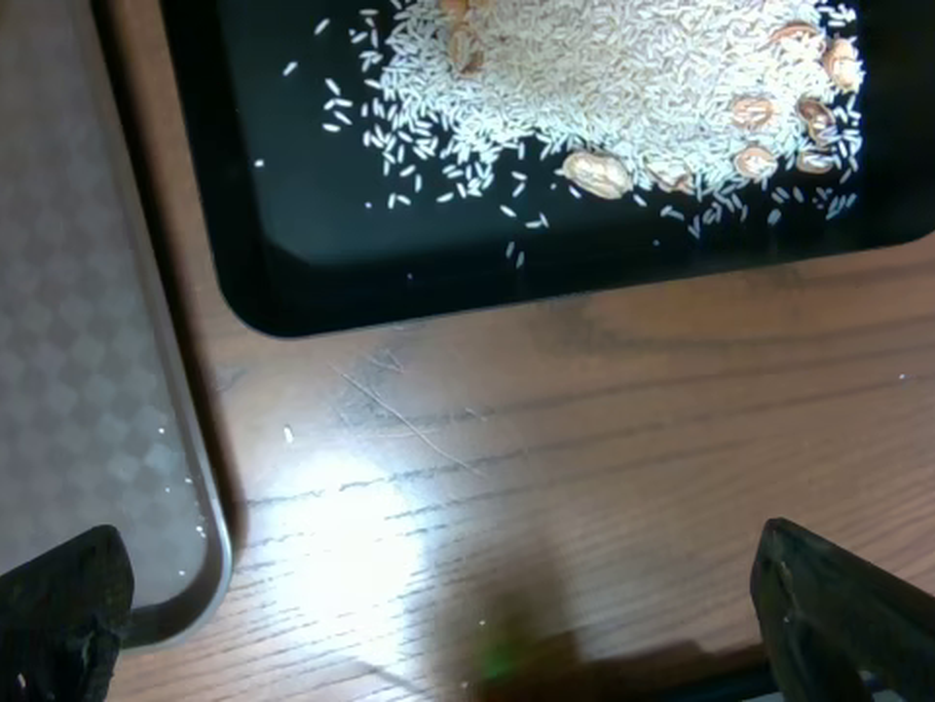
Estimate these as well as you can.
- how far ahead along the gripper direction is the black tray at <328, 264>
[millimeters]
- 182 millimeters
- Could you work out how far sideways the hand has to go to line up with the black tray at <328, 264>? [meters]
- left by 0.043 meters
